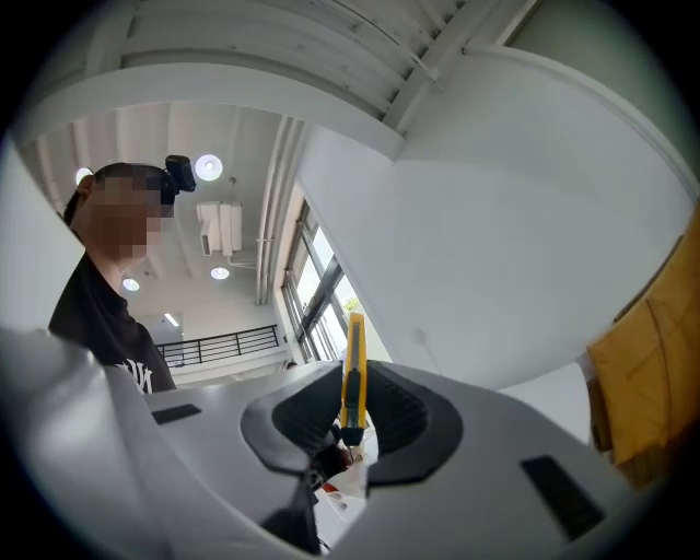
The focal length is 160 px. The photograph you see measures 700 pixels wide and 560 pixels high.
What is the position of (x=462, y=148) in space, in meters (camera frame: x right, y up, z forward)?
(0.709, 0.839, 0.766)

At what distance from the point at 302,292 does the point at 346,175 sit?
352.2 centimetres

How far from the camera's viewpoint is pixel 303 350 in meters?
4.781

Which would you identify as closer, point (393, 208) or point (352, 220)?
point (393, 208)

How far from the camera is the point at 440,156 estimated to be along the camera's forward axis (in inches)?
35.34

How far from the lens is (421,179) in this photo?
1.043 m

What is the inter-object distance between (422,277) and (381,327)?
2.117 feet

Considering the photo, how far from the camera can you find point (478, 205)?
2.518 ft

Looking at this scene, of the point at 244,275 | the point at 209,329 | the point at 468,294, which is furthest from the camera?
the point at 244,275

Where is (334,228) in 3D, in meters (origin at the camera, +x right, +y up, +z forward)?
(-0.215, 0.678, 2.098)

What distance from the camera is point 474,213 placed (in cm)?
79.6

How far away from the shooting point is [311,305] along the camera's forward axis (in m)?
3.546

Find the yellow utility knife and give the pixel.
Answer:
(352, 376)

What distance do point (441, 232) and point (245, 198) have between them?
5273 mm

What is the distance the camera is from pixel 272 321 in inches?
249.55

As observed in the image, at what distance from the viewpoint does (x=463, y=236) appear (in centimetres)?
86.9

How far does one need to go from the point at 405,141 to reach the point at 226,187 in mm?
4879

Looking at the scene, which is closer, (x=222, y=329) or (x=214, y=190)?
(x=214, y=190)
